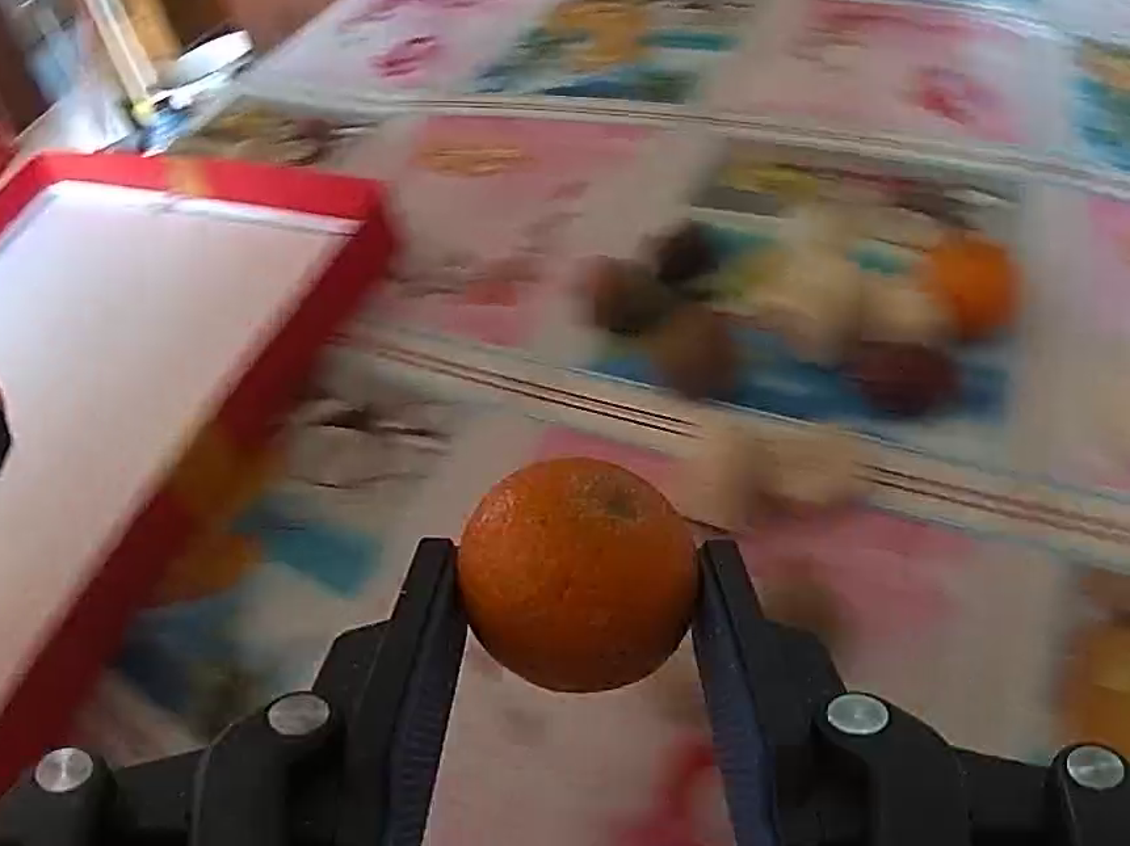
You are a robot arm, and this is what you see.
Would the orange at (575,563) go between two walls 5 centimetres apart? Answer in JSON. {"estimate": true}
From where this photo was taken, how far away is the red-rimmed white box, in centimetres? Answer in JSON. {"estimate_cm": 29.1}
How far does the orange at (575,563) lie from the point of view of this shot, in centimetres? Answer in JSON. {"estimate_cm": 10.2}
